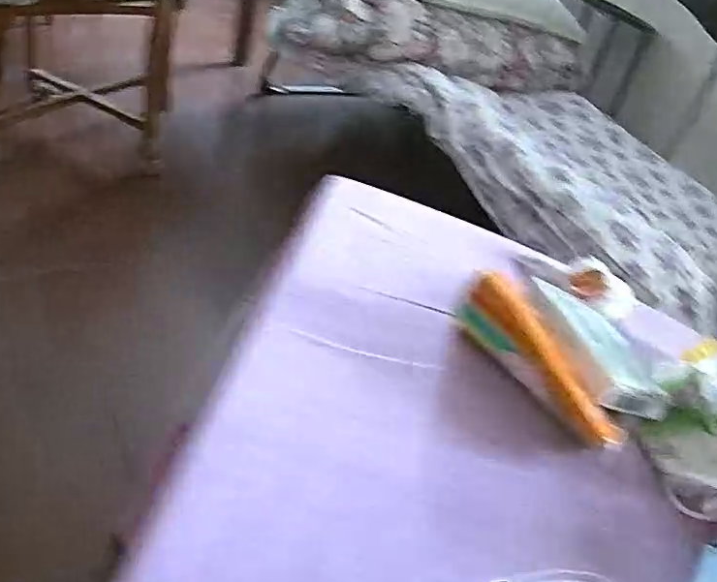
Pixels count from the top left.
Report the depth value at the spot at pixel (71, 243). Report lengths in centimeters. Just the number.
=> 107.9
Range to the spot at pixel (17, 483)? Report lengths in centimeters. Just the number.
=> 66.9
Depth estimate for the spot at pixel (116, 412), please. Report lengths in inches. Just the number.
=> 31.7
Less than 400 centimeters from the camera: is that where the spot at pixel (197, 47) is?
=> yep
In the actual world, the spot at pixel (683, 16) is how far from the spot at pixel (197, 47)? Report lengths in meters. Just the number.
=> 1.726
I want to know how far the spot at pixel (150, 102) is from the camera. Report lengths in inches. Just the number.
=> 48.7
